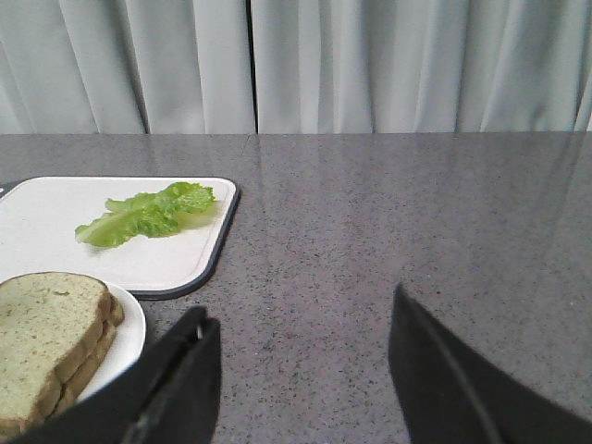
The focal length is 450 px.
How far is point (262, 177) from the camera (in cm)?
64.6
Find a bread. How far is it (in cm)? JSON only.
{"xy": [60, 318], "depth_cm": 34.8}
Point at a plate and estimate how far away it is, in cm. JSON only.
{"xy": [124, 351], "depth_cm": 36.1}
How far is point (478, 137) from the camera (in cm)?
75.1
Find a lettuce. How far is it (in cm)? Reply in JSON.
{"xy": [149, 215], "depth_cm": 51.9}
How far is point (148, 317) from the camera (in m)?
0.41
